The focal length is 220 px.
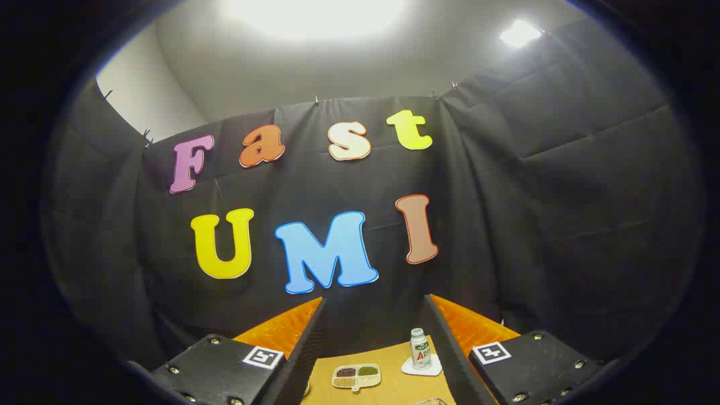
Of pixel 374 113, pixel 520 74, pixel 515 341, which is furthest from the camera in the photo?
pixel 374 113

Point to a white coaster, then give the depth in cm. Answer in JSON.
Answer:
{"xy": [410, 369], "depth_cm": 46.3}

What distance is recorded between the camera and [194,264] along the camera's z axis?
0.627 m

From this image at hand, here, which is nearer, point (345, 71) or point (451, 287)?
point (451, 287)

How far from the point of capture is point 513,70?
1.721ft

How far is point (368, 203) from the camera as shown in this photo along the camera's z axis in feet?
2.573

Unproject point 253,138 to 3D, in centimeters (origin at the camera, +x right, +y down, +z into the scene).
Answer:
(-42.9, -29.7, 77.3)

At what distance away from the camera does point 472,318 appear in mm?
95

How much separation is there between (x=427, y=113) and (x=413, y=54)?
1.394 feet

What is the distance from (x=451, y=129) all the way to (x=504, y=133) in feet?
0.917

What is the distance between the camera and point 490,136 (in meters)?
0.709

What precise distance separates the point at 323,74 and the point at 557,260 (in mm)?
1323

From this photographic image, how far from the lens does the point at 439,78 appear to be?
0.966 meters

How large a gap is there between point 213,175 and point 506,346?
36.73 inches

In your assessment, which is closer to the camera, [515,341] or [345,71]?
[515,341]

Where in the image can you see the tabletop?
(390, 403)

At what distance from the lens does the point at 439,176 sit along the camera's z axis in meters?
0.855

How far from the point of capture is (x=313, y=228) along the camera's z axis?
73.7 centimetres

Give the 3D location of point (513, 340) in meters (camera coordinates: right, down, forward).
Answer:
(0.064, 0.066, 0.057)
